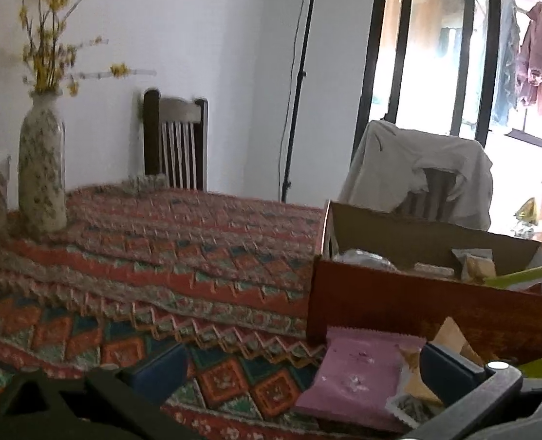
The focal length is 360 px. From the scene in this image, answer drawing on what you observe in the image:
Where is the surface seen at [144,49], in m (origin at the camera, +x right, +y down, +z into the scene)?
(-0.326, -0.436, 0.816)

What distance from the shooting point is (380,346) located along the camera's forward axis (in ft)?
0.767

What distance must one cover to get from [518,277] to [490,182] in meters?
0.958

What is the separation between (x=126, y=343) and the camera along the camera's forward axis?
0.242 m

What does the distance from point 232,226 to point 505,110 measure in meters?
2.561

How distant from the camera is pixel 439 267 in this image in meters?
0.458

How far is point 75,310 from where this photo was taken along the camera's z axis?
27.1cm

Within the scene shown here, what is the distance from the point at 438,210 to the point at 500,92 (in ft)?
5.547

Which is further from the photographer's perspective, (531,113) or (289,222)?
(531,113)

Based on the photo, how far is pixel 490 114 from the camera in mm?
1843

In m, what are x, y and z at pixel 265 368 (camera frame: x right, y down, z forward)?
(-0.005, 0.102, 0.237)

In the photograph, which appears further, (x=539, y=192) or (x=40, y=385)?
(x=539, y=192)

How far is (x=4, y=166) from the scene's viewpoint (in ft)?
1.190

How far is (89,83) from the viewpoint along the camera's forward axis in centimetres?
65.1

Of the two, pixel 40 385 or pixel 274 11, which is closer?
pixel 40 385

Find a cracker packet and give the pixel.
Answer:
[449, 340]

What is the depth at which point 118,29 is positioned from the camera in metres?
0.689

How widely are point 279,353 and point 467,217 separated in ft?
3.726
